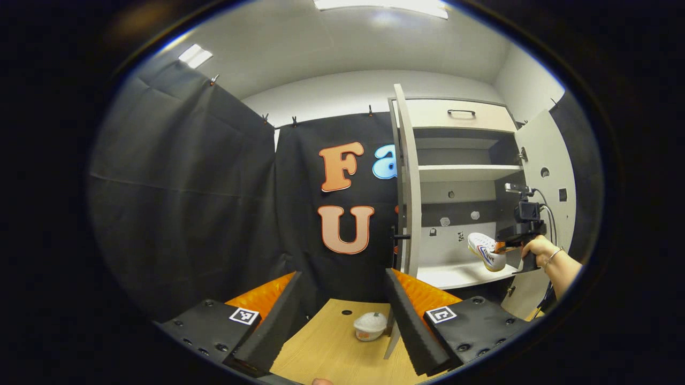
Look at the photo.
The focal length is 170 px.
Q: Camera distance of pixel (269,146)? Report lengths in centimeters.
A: approx. 106.0 centimeters
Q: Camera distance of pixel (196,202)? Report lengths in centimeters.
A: approx. 48.9 centimeters
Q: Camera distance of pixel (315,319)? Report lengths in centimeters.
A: approx. 68.3 centimeters
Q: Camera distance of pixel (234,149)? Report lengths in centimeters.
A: approx. 73.3 centimeters
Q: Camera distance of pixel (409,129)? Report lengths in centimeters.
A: approx. 29.7 centimeters
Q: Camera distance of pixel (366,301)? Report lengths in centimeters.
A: approx. 97.0 centimeters
